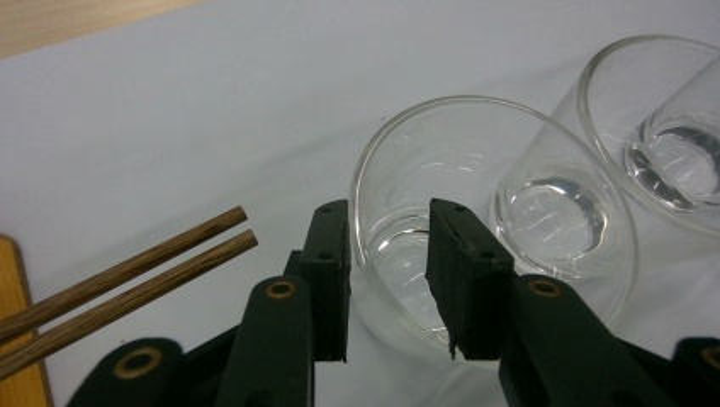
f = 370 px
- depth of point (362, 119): 205 millimetres
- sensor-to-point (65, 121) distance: 192 millimetres
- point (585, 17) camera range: 252 millimetres
